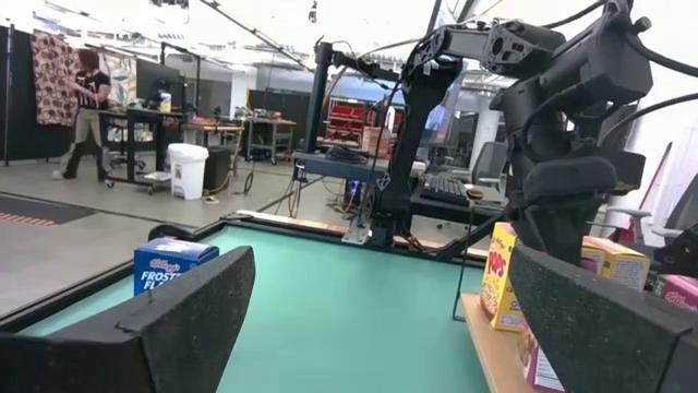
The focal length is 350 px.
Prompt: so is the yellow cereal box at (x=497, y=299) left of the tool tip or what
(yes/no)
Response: no

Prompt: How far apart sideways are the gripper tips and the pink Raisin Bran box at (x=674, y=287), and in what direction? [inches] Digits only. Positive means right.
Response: 11.1

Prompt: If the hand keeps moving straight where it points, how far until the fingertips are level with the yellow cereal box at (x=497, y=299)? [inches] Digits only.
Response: 11.0

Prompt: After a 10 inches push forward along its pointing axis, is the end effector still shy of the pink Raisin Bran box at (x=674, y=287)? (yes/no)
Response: no

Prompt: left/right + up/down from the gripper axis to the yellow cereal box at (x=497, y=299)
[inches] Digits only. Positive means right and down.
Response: 6.8, 8.4

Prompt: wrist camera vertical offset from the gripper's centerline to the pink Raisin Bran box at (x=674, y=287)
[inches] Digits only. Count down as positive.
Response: 5.0

